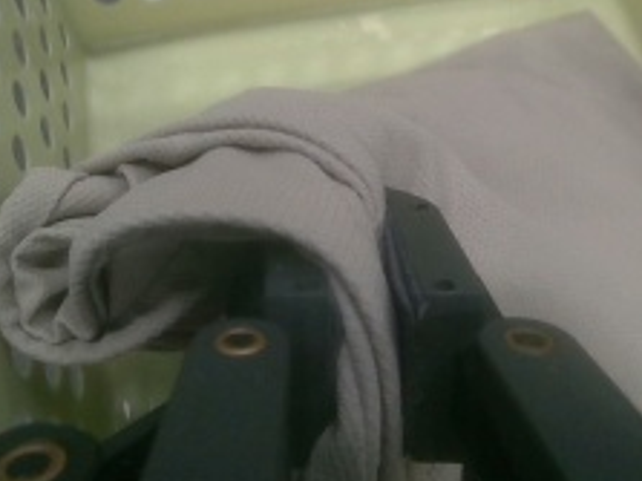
The depth of point (27,315) is 9.2 cm.
Weighing point (470,27) against point (197,407) for camera distance, the nearer is point (197,407).
Measured from the camera, point (254,364) is 6.8 cm away.
Point (286,318) lies at roughly 7.8 cm from the camera.
By my estimate, point (516,473) is 6.3 cm from the camera.
The picture puts point (323,476) at a depth of 8.1 cm.
